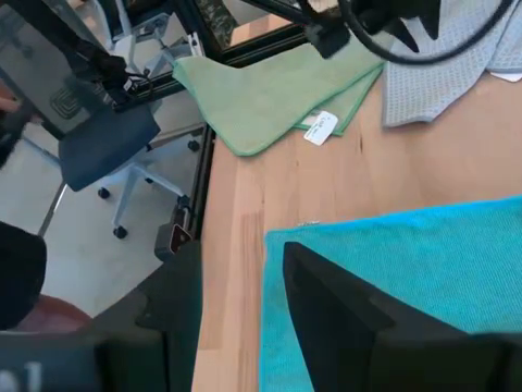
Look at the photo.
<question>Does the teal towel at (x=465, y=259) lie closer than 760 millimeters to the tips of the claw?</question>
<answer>yes</answer>
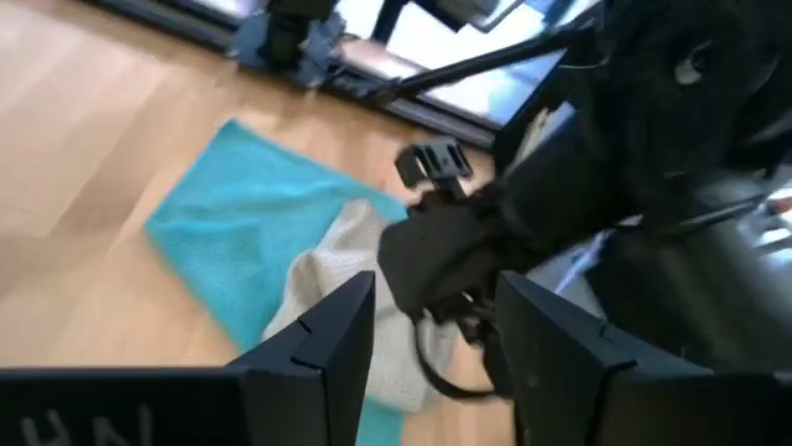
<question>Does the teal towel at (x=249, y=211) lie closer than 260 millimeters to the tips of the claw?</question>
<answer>no</answer>
